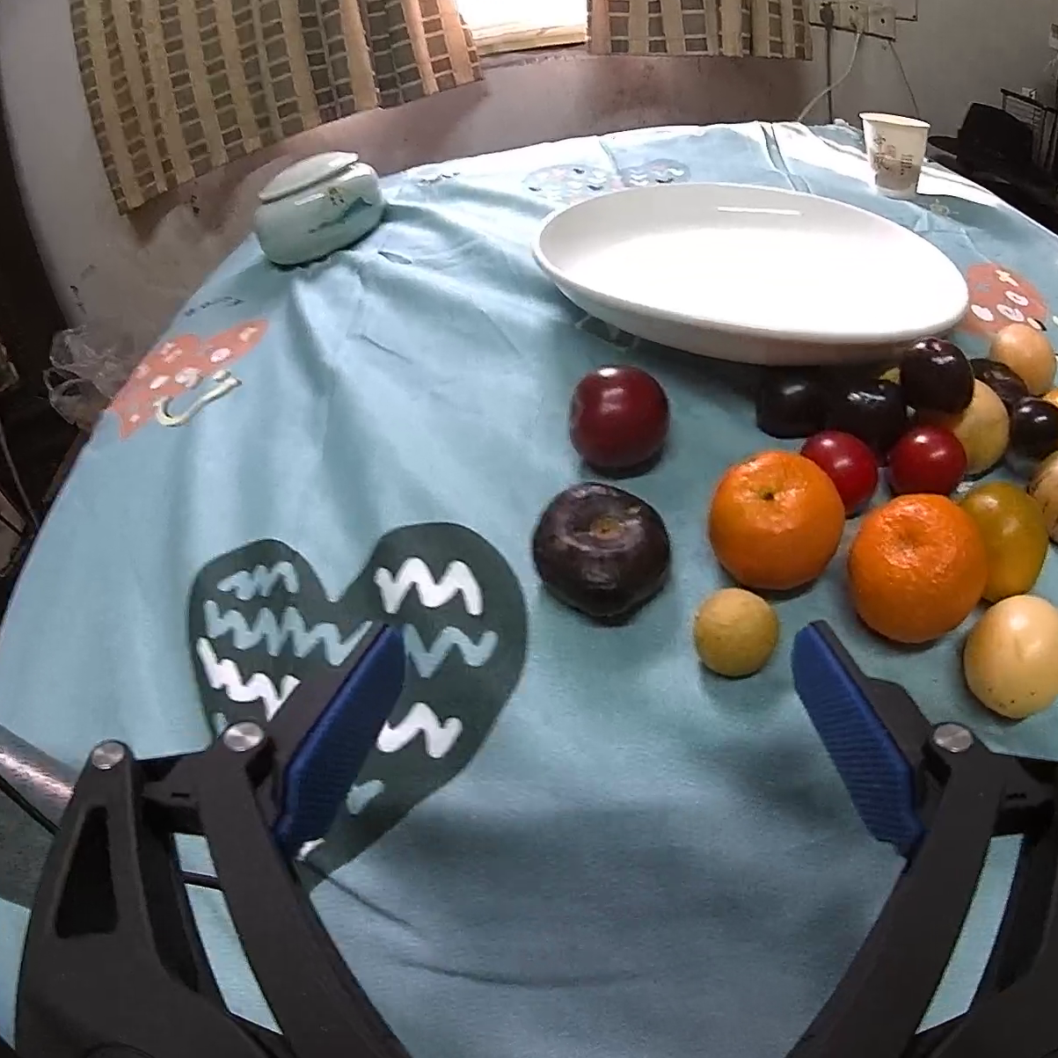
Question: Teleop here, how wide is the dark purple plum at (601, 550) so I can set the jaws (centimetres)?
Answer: The breadth of the dark purple plum at (601, 550) is about 4.5 cm.

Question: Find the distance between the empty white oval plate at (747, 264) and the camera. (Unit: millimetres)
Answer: The camera sees the empty white oval plate at (747, 264) at a depth of 322 mm.

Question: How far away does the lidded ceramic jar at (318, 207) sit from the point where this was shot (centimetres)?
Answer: The distance from the camera to the lidded ceramic jar at (318, 207) is 40.3 cm.

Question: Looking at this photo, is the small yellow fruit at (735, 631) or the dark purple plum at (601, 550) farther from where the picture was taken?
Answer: Given the small yellow fruit at (735, 631) and the dark purple plum at (601, 550), the farther one from the lens is the dark purple plum.

